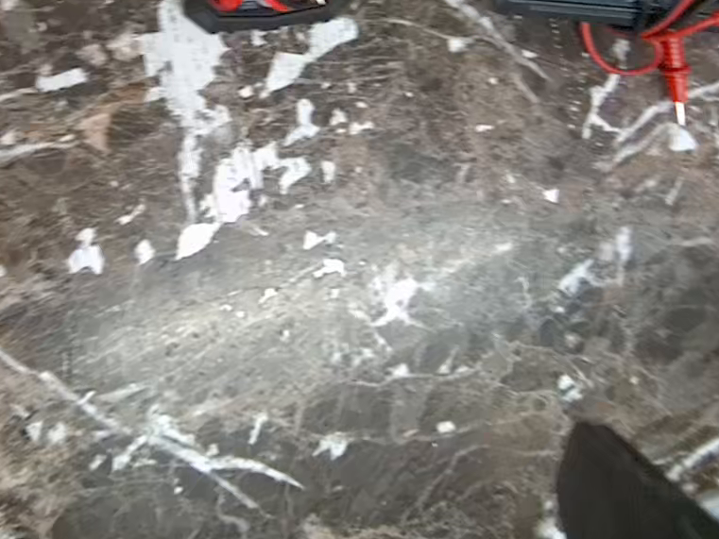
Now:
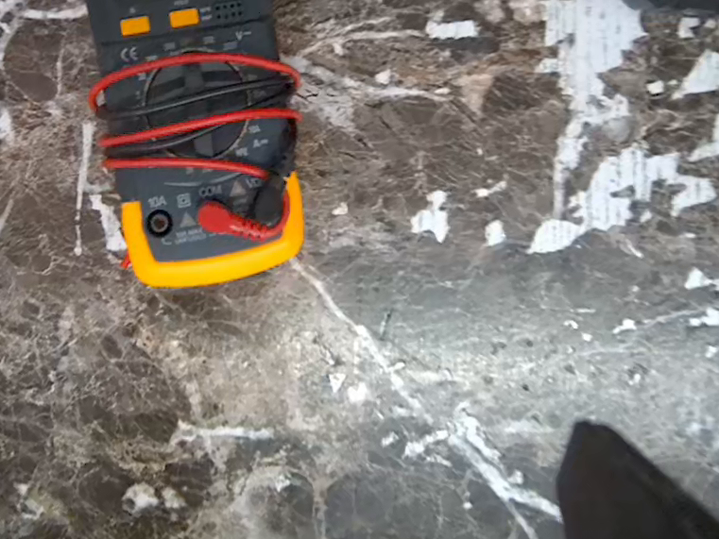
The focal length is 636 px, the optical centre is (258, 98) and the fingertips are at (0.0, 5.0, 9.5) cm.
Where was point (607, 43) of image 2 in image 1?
[199, 64]
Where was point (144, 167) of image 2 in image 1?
out of view
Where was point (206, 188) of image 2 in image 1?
out of view
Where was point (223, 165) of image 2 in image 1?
out of view
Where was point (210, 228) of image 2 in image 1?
out of view
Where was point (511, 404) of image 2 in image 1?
[193, 391]
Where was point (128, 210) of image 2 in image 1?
out of view
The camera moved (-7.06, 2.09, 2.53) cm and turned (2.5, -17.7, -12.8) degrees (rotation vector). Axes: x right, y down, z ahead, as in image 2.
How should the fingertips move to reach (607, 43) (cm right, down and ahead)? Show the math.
Match in image 1: (199, 64)
Lens distortion: small
With the camera's turn undone = (199, 64) rotated by (-2.5, 17.7, 12.8) degrees = (402, 101)
Disparity in x = 402 − 607 = -205 px
Pixels from centre = 402 − 258 = 144 px
Depth = (focal length × move right − pixels from centre × move ahead) ÷ disparity = (636 × (-7.06) − 144 × 2.53) ÷ (-205) = (-4490.16 − 364.32) ÷ (-205) = -4854.48 ÷ (-205) = 23.7 cm
Right of the camera = (x − centre x) × depth ÷ focal length = (607 − 258) × 23.7 ÷ 636 = 13.0 cm
Down from the camera = (y − centre y) × depth ÷ focal length = (43 − 98) × 23.7 ÷ 636 = -2.0 cm
From the fingertips = (right, down, depth) − fingertips = (13.0, -2.0, 23.7) − (0.0, 5.0, 9.5) = (13.0, -7.0, 14.2) cm
If I closed now, would that point be between the fingertips? no
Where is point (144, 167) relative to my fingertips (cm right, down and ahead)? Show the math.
Match in image 1: out of view, so can't triangulate
Depth ≈ 21.4 cm
Right of the camera = (x − centre x) × depth ÷ focal length = (144 − 258) × 21.4 ÷ 636 = -3.8 cm
Down from the camera = (y − centre y) × depth ÷ focal length = (167 − 98) × 21.4 ÷ 636 = 2.3 cm
From the fingertips = (right, down, depth) − fingertips = (-3.8, 2.3, 21.4) − (0.0, 5.0, 9.5) = (-3.8, -2.7, 11.9) cm
If I closed now, would that point be between the fingertips? no
